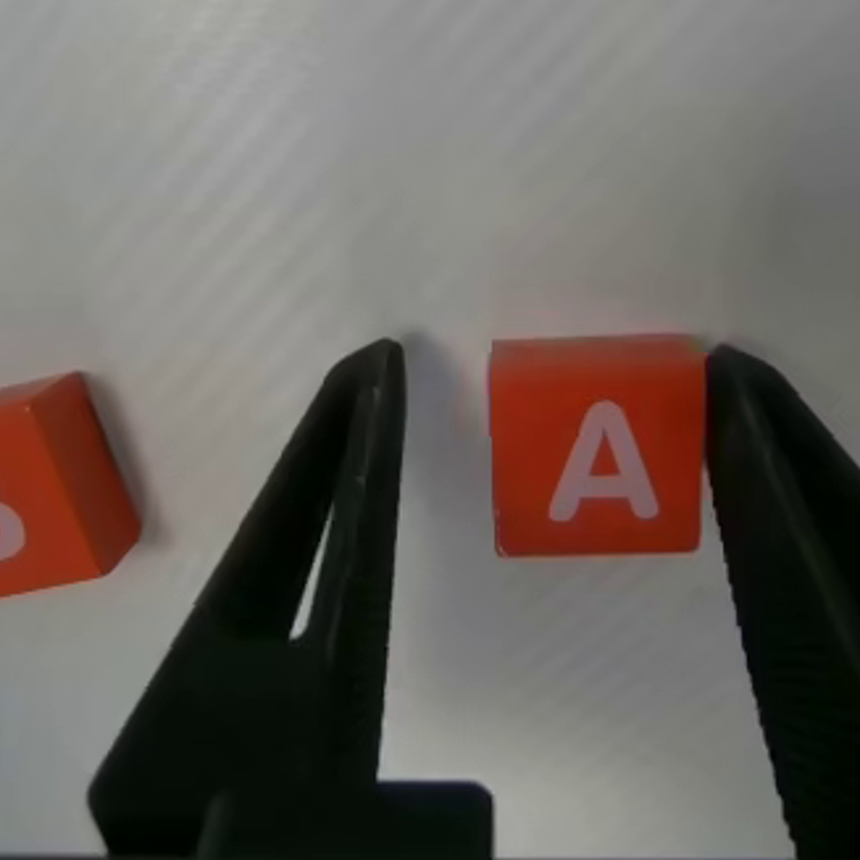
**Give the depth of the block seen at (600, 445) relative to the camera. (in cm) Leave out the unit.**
11.8

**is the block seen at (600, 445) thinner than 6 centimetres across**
Yes

